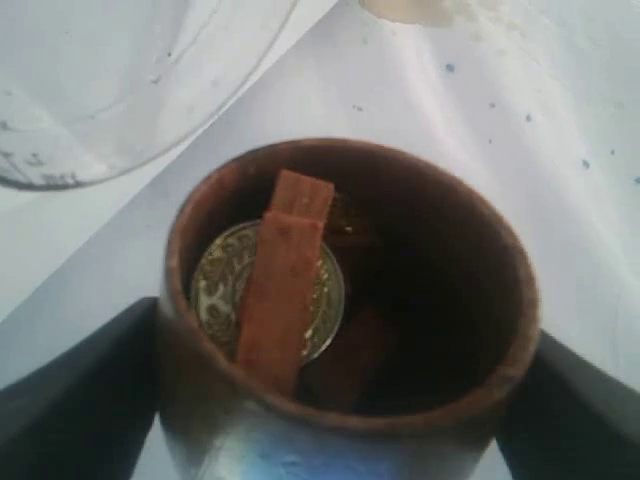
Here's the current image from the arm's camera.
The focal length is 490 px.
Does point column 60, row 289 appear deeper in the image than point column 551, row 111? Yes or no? No.
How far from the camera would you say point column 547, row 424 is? 84 millimeters.
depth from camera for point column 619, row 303 527 millimeters.
